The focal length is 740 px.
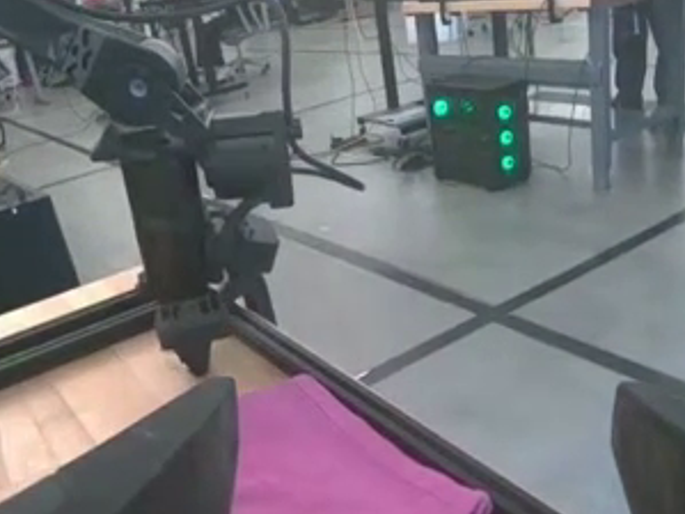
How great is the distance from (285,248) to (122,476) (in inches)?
126.43

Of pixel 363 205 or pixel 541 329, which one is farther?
pixel 363 205

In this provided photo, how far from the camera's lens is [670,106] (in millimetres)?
3678

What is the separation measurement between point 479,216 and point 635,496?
323.4 centimetres

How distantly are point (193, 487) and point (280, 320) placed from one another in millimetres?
2610

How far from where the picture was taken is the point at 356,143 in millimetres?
4424

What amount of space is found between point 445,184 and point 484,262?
0.981 meters

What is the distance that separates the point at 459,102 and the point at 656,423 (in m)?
3.522

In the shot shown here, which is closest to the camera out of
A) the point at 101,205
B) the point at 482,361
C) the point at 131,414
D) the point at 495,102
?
the point at 131,414

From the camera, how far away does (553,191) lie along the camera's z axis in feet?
11.153

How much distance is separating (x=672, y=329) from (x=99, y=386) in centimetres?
195.3

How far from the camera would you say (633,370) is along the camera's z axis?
2.041m

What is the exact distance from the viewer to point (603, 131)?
10.623ft

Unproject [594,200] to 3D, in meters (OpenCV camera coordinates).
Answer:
(1.106, -0.244, 3.232)

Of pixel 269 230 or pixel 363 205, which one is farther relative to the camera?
pixel 363 205

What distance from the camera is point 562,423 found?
1.877m

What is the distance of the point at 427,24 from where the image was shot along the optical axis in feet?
12.053

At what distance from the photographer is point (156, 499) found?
7.4 centimetres

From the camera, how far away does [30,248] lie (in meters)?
2.394

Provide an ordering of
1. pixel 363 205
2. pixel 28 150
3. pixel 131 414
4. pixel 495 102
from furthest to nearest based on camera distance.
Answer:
pixel 28 150, pixel 363 205, pixel 495 102, pixel 131 414

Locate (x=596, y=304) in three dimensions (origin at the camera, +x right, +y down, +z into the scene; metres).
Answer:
(0.839, 0.155, 2.413)

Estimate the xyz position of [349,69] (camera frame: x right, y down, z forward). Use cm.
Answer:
(5.6, -129.7, 525.6)

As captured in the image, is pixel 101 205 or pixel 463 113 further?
pixel 101 205
